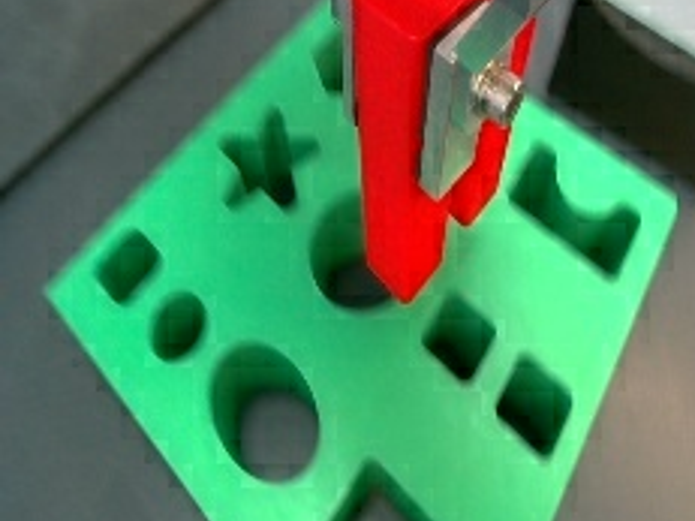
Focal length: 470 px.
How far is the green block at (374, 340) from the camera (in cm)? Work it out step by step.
Real size ≈ 24.2 cm
Edge pixels: (113, 222), (587, 436)
Apparent size = √((587 − 113)² + (436 − 222)²) = 520 px
Distance from the camera = focal length × real size / apparent size = 470 × 24.2 / 520 = 21.9 cm
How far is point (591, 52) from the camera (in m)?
0.306
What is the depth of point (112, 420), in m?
0.253
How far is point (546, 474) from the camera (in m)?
0.192
